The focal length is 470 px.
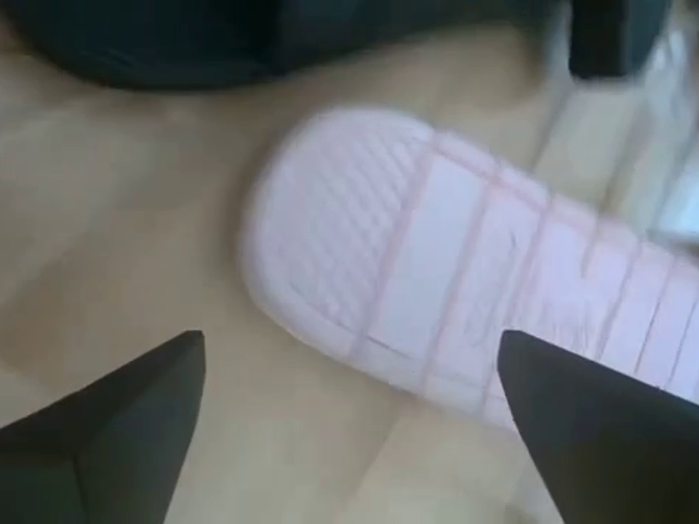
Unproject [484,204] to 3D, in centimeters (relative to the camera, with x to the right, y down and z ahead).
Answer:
(4.2, -1.8, 15.2)

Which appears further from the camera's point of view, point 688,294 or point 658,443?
point 688,294

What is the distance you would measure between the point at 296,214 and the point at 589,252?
0.360 feet

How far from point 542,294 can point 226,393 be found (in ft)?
0.357

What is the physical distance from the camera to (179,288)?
13.3 centimetres

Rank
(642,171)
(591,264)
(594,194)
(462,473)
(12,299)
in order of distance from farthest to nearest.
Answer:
1. (642,171)
2. (594,194)
3. (462,473)
4. (591,264)
5. (12,299)

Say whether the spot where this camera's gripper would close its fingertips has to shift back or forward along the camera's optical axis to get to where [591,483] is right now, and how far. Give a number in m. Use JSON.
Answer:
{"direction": "back", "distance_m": 0.029}

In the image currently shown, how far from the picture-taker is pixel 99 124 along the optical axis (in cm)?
11.7

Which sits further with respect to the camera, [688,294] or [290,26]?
[688,294]

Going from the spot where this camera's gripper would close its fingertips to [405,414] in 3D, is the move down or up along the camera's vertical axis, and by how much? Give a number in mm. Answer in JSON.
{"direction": "down", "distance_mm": 44}

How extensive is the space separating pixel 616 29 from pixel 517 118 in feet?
0.172

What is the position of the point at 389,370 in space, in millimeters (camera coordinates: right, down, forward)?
(11, 32, 138)

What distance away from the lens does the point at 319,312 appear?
129mm

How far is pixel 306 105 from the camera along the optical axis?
0.159 metres

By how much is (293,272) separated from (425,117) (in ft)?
0.347

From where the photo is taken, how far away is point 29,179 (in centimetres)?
10.8

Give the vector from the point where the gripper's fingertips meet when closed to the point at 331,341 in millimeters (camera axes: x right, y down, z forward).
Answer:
(-8, 2, 22)

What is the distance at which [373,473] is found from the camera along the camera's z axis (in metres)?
0.188

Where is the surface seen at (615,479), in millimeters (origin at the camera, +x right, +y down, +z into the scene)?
(41, 34, 75)

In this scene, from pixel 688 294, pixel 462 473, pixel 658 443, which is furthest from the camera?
pixel 462 473

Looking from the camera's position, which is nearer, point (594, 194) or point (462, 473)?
point (462, 473)

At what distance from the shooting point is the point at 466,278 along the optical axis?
149mm

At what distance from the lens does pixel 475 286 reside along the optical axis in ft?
0.493

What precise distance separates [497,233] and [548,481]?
8.1 cm

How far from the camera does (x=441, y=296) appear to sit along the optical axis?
145 millimetres

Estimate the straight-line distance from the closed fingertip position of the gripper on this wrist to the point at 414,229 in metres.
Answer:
0.046

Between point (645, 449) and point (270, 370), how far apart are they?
10.9 centimetres
